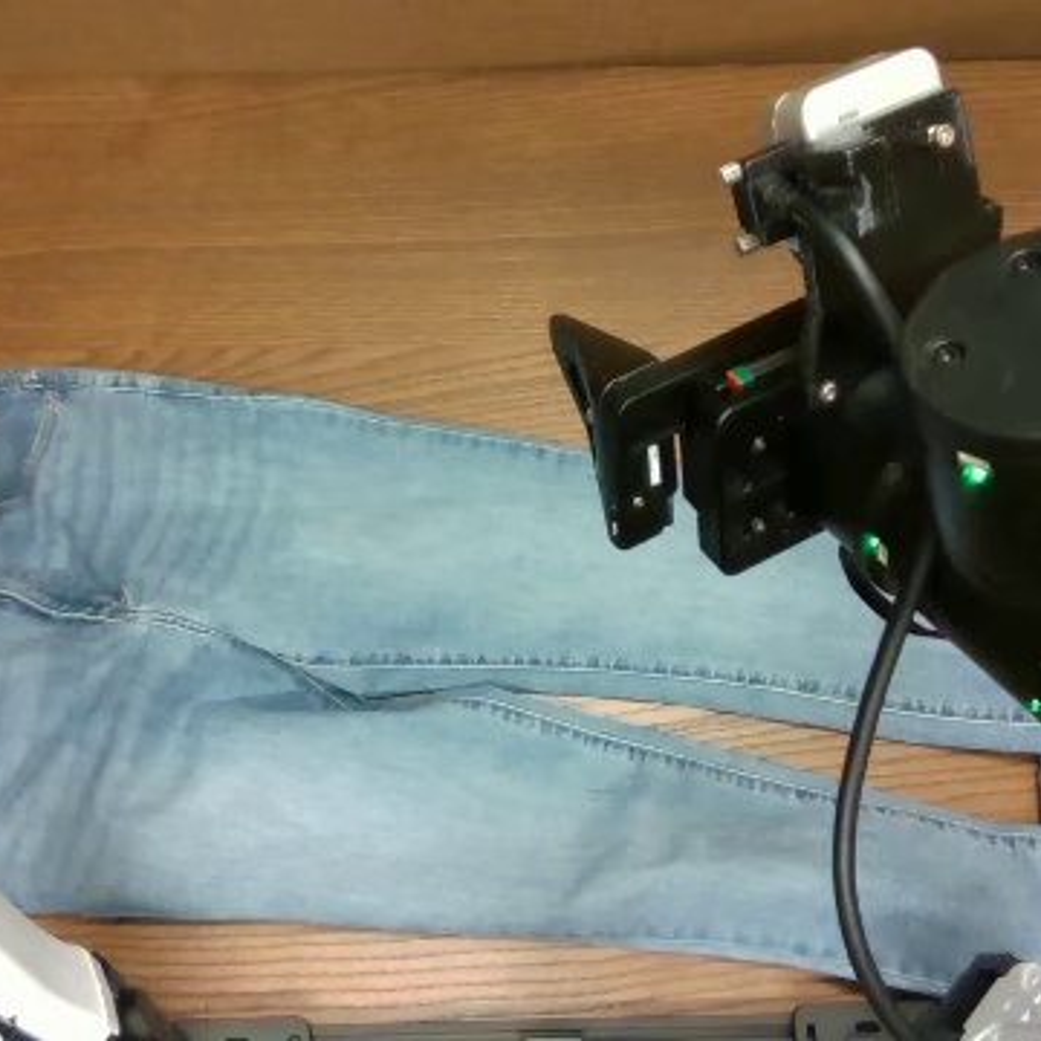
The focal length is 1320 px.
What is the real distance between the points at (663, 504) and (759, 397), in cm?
5.2
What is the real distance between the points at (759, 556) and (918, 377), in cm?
14.2
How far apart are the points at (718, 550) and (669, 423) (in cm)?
4.1
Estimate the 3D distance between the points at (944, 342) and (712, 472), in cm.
10.8
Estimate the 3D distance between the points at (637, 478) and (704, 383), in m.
0.038
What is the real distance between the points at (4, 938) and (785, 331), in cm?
45.5
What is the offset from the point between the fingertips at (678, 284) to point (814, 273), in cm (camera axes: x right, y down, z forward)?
4.9, -0.5, 0.7
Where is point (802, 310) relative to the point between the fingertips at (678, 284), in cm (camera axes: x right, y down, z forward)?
2.4, 2.1, -7.8
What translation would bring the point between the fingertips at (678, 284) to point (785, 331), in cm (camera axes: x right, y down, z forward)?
1.8, 2.8, -8.4
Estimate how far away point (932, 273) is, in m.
0.277
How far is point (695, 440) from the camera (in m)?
0.366
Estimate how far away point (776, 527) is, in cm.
39.3
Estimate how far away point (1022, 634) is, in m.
0.308
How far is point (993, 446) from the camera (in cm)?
25.3
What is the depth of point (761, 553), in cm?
39.7
